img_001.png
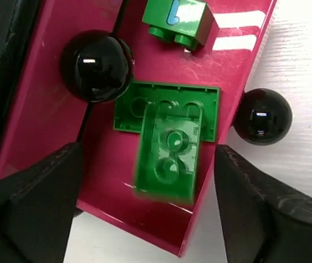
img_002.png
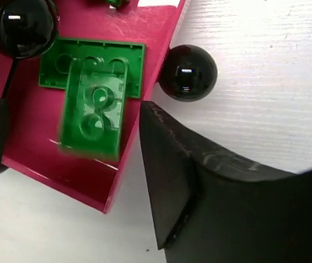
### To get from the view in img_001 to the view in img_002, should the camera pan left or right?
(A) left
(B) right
(B) right

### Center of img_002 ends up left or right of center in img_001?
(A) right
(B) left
(A) right

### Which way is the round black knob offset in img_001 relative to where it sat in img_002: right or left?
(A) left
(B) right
(B) right

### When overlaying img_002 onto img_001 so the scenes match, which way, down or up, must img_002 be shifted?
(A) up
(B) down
(B) down

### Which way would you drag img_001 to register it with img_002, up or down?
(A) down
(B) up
(B) up

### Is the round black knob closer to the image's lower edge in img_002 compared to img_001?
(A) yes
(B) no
(B) no

